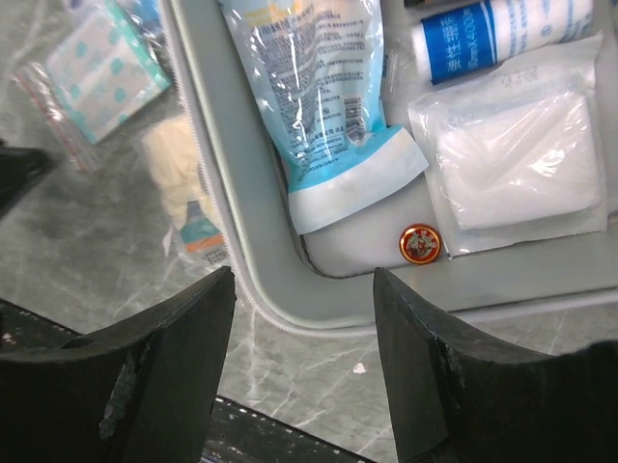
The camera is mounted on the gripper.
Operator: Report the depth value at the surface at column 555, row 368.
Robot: Roughly 3.9cm.
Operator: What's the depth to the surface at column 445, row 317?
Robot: Roughly 9.3cm.
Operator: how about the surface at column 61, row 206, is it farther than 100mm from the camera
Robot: Yes.
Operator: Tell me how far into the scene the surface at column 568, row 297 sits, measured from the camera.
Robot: Roughly 16.0cm.
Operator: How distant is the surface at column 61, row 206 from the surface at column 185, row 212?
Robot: Roughly 11.9cm.
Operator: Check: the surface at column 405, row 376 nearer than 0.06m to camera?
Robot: No.
